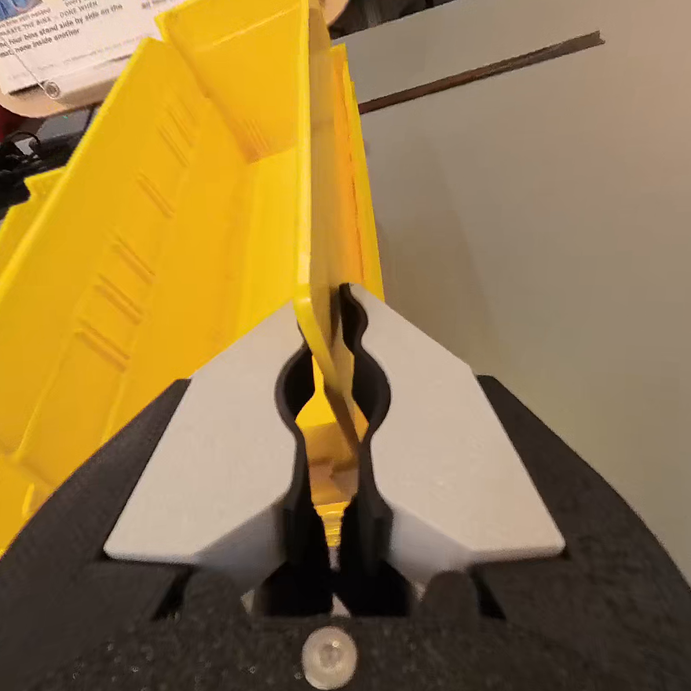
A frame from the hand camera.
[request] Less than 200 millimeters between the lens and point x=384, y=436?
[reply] yes
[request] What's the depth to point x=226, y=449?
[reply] 79 millimeters
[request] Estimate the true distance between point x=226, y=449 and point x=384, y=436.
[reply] 27 millimeters
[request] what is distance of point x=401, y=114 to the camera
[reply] 465 millimeters
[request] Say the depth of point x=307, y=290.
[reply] 110 millimeters
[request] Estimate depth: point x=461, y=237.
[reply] 363 millimeters
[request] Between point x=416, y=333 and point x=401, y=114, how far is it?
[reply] 427 millimeters
